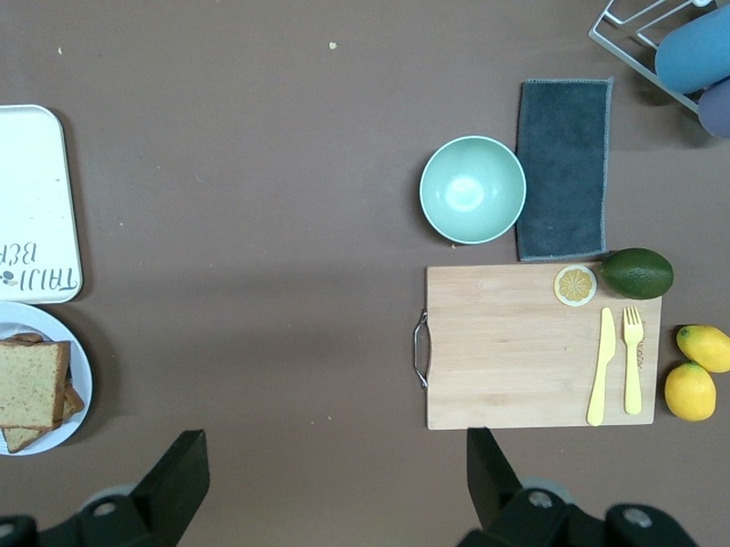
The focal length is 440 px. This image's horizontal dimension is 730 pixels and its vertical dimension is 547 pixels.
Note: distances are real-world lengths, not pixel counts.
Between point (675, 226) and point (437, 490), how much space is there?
1.675ft

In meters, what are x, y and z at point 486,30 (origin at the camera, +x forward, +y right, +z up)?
(0.574, 0.156, 0.322)

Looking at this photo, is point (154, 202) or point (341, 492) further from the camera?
point (341, 492)

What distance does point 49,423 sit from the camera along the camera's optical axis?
0.57 meters

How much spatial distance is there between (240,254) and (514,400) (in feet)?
1.44

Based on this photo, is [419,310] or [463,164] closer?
[463,164]

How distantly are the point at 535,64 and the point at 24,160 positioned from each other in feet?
2.29

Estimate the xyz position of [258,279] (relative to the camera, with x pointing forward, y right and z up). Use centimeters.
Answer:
(61.6, -15.2, -0.6)

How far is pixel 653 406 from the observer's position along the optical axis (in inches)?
24.87

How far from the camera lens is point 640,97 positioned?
586 mm

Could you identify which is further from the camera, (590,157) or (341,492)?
(341,492)

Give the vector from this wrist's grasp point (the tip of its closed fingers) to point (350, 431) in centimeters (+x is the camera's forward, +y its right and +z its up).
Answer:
(48.2, -1.4, -16.9)

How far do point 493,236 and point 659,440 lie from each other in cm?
41.0

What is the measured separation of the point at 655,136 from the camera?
592 millimetres

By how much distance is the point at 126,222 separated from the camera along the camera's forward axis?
0.60 metres

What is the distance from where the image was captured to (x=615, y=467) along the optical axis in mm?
651

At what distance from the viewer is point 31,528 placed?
0.325 ft

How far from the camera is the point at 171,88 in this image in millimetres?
582

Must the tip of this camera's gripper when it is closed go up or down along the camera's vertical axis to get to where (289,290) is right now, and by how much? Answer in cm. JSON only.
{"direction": "up", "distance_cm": 3.9}

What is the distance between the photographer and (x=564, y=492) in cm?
65.5

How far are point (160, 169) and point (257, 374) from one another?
12.38 inches

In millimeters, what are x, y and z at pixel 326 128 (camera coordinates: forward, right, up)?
(590, -55, 197)

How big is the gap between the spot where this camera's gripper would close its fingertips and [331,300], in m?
0.46

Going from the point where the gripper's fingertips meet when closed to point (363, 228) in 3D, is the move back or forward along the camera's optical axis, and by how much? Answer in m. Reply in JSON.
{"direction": "forward", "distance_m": 0.444}

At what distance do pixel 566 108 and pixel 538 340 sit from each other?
12.43 inches
